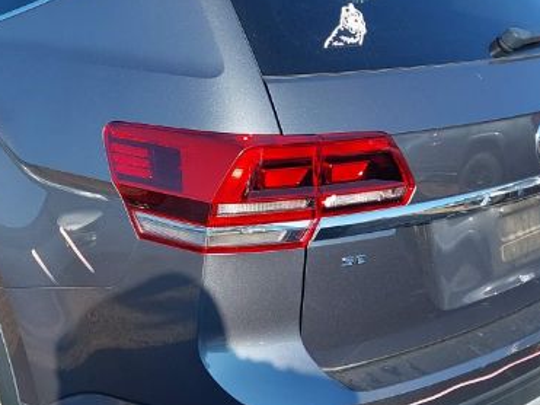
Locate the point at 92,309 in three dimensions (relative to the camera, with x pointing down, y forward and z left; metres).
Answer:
(0.22, 2.01, 0.37)

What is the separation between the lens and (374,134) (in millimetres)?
1983

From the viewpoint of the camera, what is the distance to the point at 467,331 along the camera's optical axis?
2284mm

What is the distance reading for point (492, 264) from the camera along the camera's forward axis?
2314mm

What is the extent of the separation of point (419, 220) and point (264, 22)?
523 millimetres

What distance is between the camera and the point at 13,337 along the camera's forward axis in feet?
7.05

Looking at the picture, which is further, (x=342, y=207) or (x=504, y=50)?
(x=504, y=50)

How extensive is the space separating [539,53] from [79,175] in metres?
1.24

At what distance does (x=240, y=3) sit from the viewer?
2.04 meters

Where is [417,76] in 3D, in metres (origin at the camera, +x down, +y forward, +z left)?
(-0.27, 2.14, -0.31)

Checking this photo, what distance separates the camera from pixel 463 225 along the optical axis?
2198 millimetres

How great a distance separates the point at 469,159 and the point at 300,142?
453 mm

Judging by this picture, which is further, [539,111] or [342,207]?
[539,111]

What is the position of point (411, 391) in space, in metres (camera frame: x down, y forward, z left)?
(0.38, 2.08, -0.28)

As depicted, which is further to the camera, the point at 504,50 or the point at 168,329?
the point at 504,50

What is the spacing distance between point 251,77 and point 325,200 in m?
0.28

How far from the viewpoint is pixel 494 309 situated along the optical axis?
2.35 m

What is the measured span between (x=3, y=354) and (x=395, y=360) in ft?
2.83

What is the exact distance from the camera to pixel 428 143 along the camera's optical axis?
207 cm

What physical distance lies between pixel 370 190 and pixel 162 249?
1.41ft

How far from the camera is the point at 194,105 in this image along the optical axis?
1.90 metres
